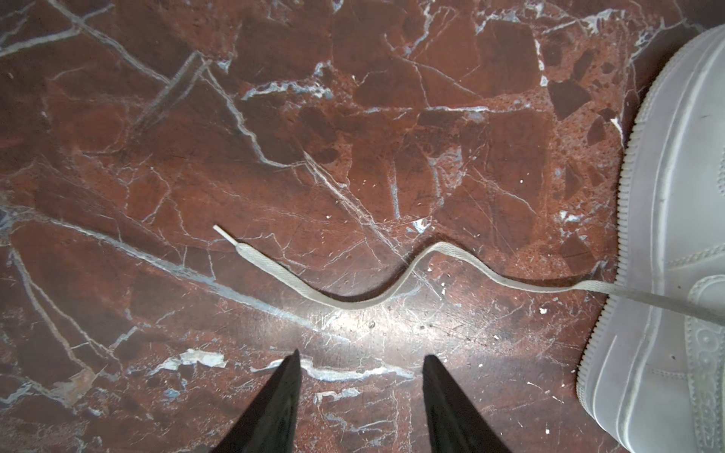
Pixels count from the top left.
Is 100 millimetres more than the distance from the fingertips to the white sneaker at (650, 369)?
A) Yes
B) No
B

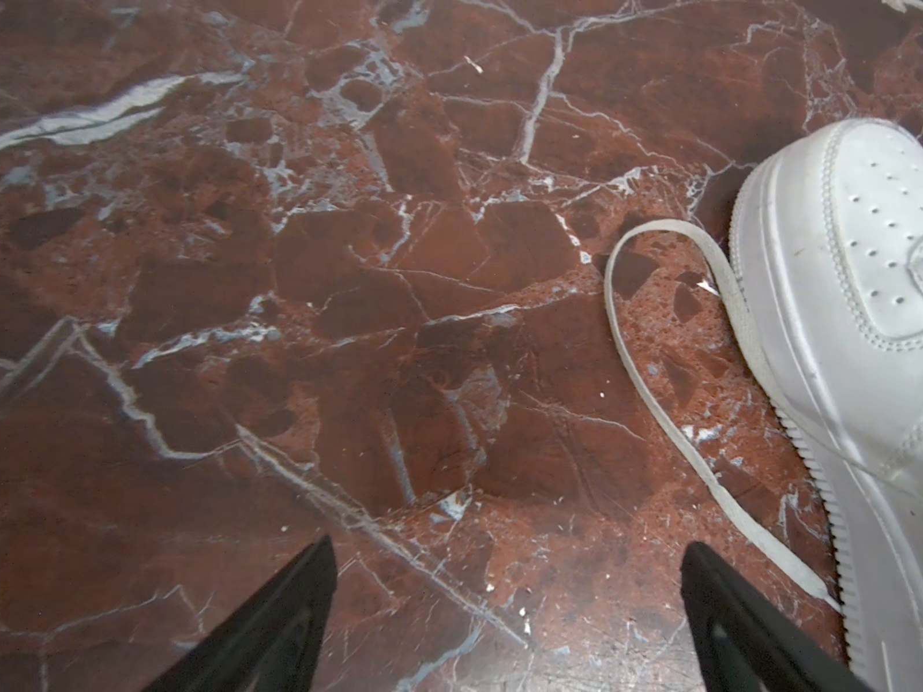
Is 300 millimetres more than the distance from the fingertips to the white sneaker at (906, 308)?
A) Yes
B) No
A

